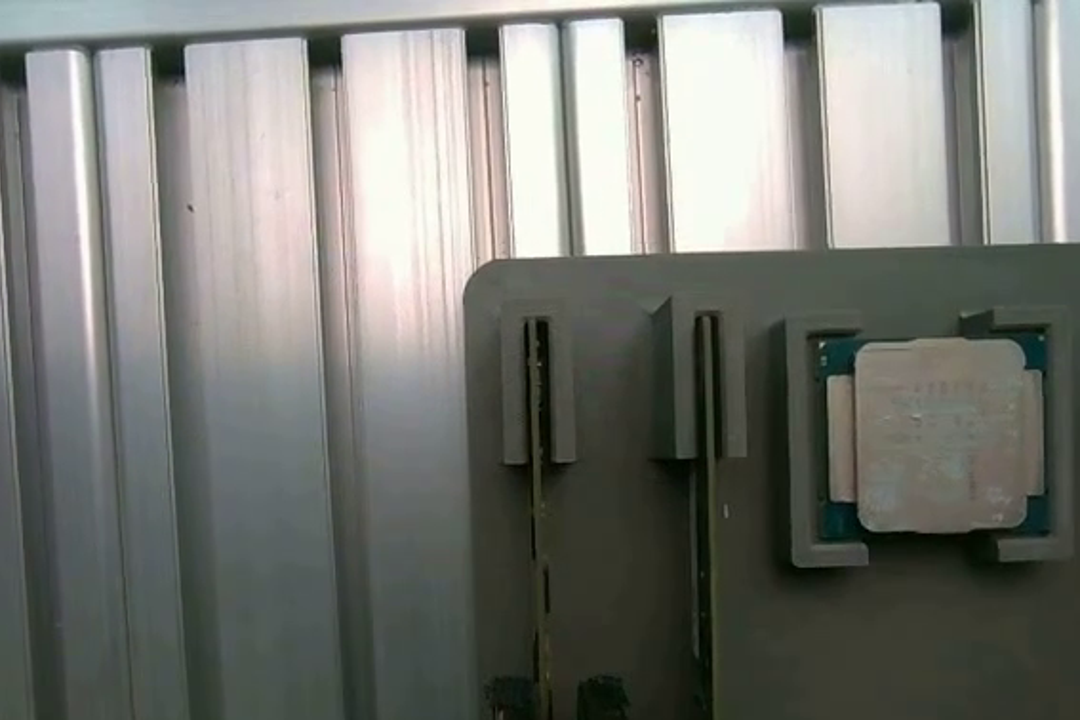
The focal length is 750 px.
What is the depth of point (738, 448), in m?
0.16
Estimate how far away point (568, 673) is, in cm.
18.1
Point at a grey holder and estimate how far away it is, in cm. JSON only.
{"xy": [625, 629], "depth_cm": 18.1}
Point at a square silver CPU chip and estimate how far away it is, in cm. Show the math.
Location: (940, 435)
Edge pixels: (945, 337), (950, 531)
Size in pixels = √((950 − 945)² + (531 − 337)²) = 194 px
Actual size ≈ 4.3 cm
Depth = focal length × actual size ÷ size in pixels = 750 × 4.3 ÷ 194 = 16.6 cm
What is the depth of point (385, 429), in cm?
18.8
